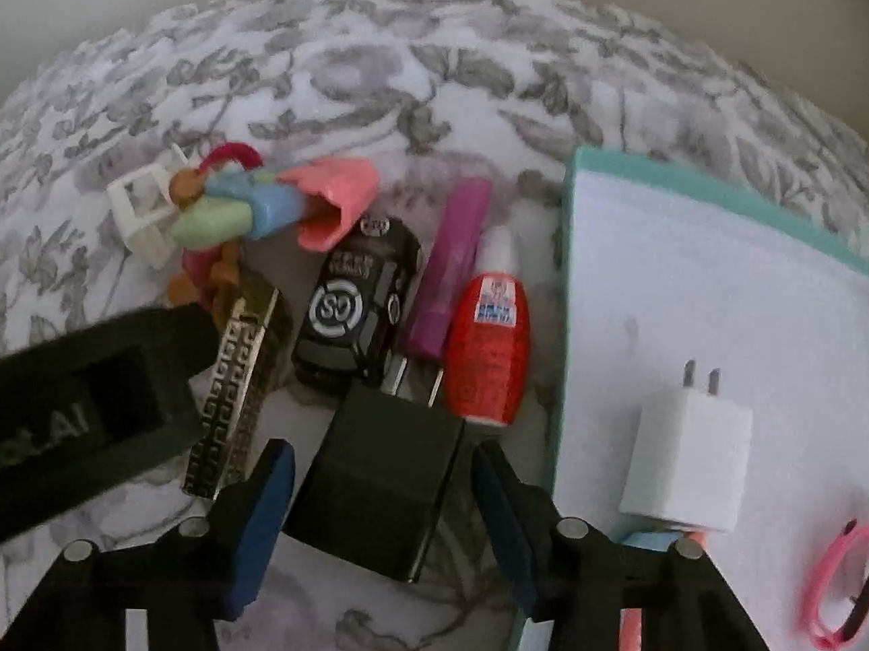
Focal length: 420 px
Rotating the picture 90 degrees counterclockwise, which would sit farther right, the black charger block located at [379, 485] or the purple tube?
Answer:
the black charger block
With the gripper at the image centre, which of its sides is more likely to bump the white charger, right or left?
Answer:
right
If an object at the centre and the white charger were listed from right to left, would the white charger be listed after or before the centre object?
Answer:
before
